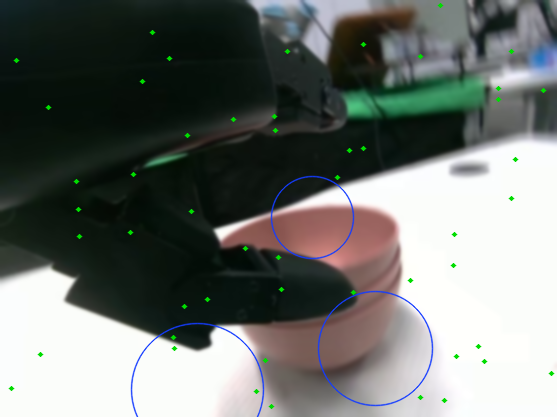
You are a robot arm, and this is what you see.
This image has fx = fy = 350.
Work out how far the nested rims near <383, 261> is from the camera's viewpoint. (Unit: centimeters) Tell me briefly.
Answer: The range from the camera to the nested rims near <383, 261> is 19.2 centimeters.
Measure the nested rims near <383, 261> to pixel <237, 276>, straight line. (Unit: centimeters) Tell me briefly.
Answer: The straight-line distance between the nested rims near <383, 261> and pixel <237, 276> is 11.2 centimeters.
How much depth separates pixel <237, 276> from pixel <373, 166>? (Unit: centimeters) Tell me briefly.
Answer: How much farther pixel <373, 166> is than pixel <237, 276> from the camera: 79.4 centimeters.
